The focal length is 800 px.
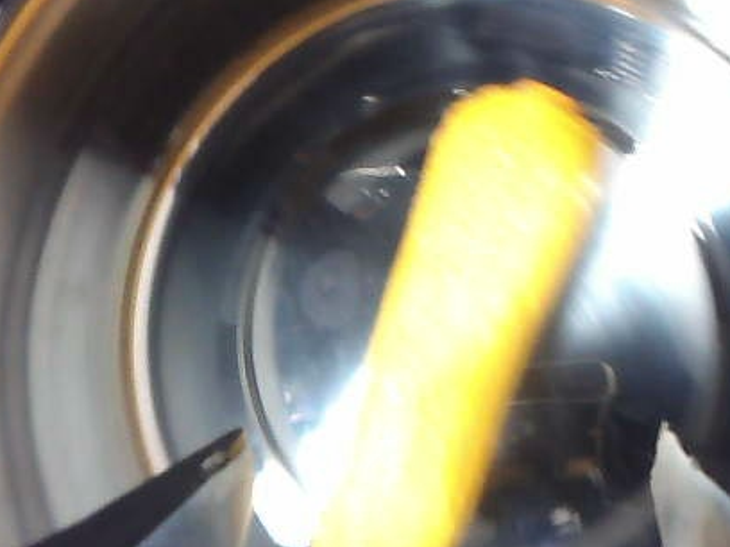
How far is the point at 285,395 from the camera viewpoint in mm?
237

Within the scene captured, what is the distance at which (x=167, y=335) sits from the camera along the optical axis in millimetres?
234

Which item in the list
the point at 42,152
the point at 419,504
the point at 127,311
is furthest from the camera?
the point at 127,311

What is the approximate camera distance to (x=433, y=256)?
17.9 cm

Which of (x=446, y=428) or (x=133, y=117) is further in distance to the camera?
(x=133, y=117)

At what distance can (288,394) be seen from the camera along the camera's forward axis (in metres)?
0.24

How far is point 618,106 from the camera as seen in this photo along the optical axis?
0.712 ft

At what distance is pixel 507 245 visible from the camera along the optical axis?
17.5 cm

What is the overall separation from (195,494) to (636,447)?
0.442ft

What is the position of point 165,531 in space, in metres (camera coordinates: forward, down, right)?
(0.100, 0.031, -0.024)

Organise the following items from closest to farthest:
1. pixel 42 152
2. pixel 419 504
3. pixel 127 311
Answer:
pixel 419 504, pixel 42 152, pixel 127 311

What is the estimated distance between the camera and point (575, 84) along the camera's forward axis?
223 mm

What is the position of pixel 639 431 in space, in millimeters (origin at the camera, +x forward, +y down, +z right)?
(205, 42, 72)

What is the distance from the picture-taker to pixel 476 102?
0.618 feet

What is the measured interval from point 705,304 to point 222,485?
144 millimetres

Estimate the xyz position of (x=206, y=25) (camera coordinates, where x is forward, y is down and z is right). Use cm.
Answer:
(21.3, -6.3, -4.0)

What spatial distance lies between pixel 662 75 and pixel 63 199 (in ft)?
0.51

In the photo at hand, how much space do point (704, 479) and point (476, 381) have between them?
0.07 metres

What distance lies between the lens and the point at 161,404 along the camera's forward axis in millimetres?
229

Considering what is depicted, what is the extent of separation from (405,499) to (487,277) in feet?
0.17

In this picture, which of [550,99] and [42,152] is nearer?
[550,99]

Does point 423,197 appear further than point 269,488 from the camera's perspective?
No

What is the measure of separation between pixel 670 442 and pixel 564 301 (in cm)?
9.2
